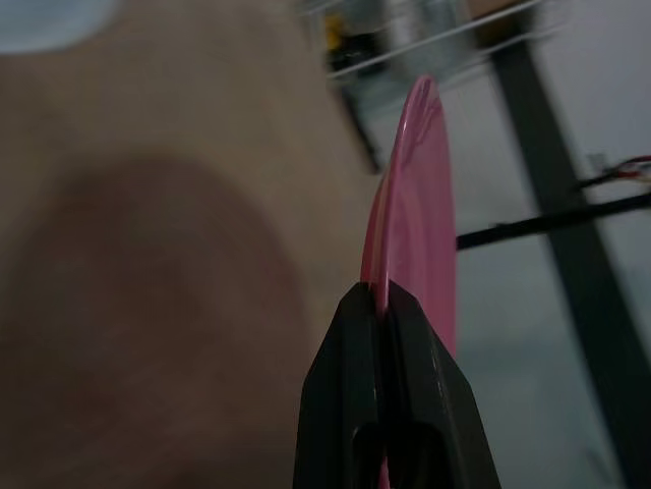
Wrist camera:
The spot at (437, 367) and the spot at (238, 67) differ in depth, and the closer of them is the spot at (437, 367).
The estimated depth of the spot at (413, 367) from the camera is 0.071 m.
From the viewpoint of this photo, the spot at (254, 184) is 0.325 m away.
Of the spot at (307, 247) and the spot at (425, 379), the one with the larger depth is the spot at (307, 247).
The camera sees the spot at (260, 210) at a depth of 0.323 m.
